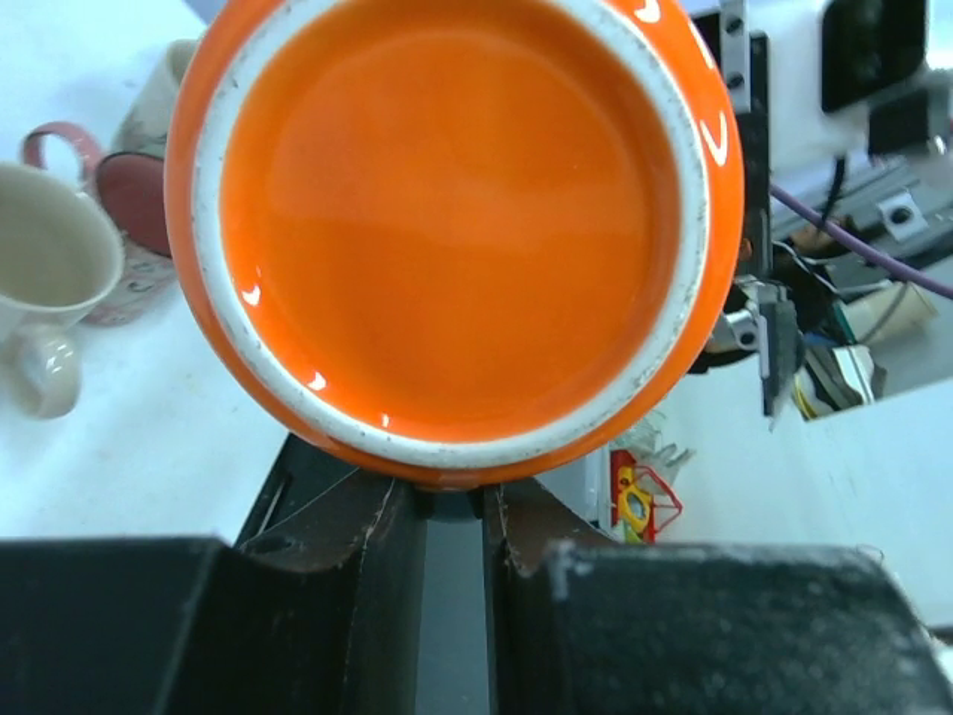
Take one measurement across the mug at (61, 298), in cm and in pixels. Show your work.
Actual span ≈ 13.6 cm
Endpoints: (61, 183), (61, 414)
Apparent span = 414 − 183 = 231 px
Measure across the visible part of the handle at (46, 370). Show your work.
Actual span ≈ 5.1 cm
Endpoints: (46, 325), (46, 417)
Apparent span = 417 − 325 = 92 px
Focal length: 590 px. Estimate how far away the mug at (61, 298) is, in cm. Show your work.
Distance = focal length × actual span ÷ apparent span = 590 × 13.6 ÷ 231 = 34.7 cm
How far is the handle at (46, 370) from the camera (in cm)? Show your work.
Distance = focal length × actual span ÷ apparent span = 590 × 5.1 ÷ 92 = 32.7 cm
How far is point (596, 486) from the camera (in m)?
1.051
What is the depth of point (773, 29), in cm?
20.4
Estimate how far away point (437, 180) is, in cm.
8.8
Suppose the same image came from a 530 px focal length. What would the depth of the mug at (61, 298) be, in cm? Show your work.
Distance = focal length × actual span ÷ apparent span = 530 × 13.6 ÷ 231 = 31.2 cm
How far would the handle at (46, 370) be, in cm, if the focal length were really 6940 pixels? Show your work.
Distance = focal length × actual span ÷ apparent span = 6940 × 5.1 ÷ 92 = 384.7 cm
